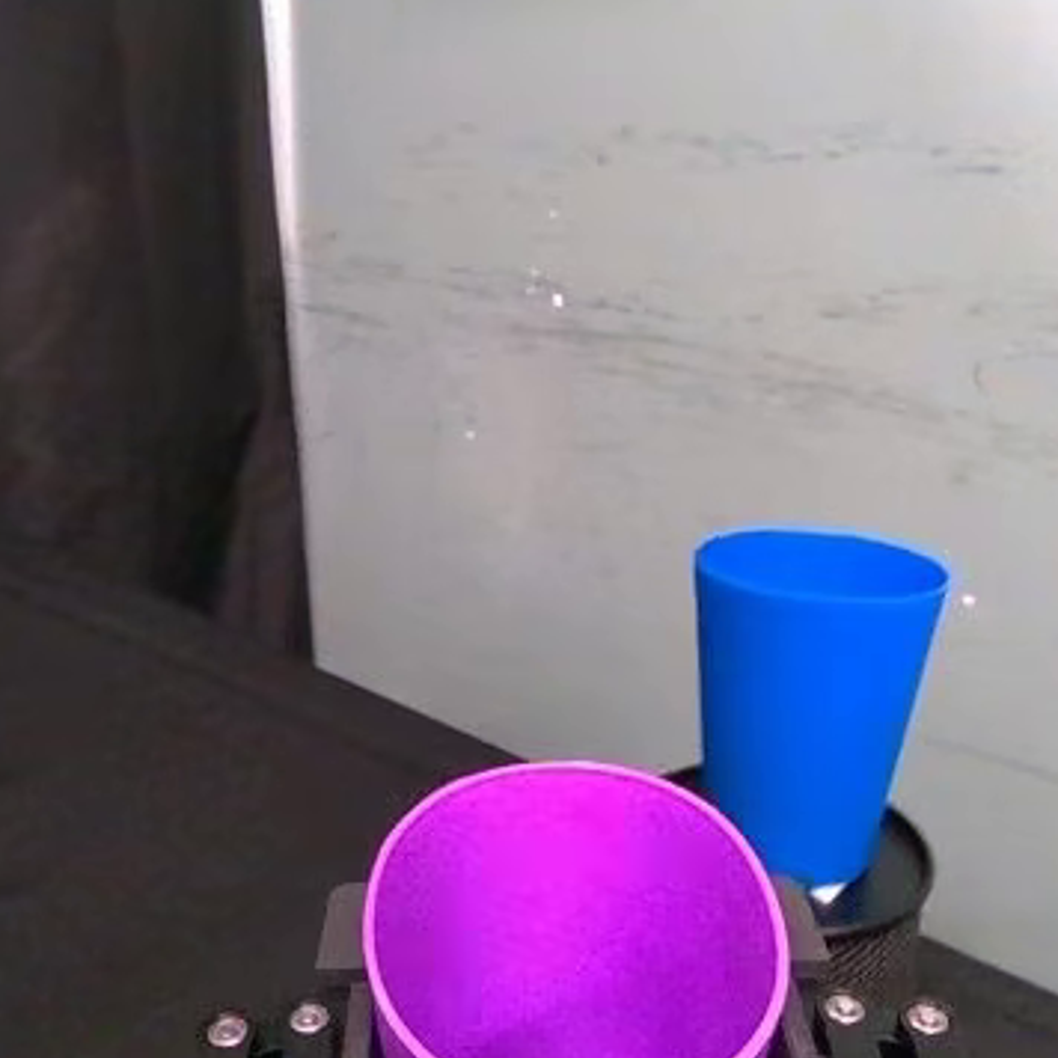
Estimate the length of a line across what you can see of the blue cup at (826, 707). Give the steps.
True size: about 5.1 cm
Opposite edges: (701, 673), (904, 729)
Size in the image = sqrt((904 - 701)^2 + (729 - 673)^2) = 211 px
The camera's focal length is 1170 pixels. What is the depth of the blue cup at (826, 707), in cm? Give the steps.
Distance from the camera = focal length * true size / size in the image = 1170 * 5.1 / 211 = 28.3 cm
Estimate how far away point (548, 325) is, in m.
0.863
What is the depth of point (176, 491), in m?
1.036
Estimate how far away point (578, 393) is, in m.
0.858
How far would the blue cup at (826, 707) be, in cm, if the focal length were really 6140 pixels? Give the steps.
Distance from the camera = focal length * true size / size in the image = 6140 * 5.1 / 211 = 148.4 cm
